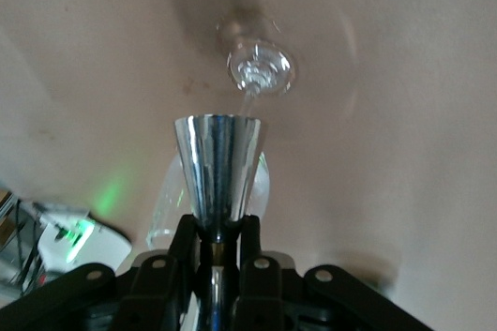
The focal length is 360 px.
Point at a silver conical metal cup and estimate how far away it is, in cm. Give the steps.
Position in the image: (218, 146)
Edges: (219, 115), (219, 242)
Apparent span = 242 - 115 = 127 px
Physical span ~ 5.0 cm
Depth = focal length * physical span / apparent span = 360 * 5.0 / 127 = 14.2 cm
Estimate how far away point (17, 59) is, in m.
0.452
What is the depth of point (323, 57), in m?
0.332
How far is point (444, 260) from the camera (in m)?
0.525
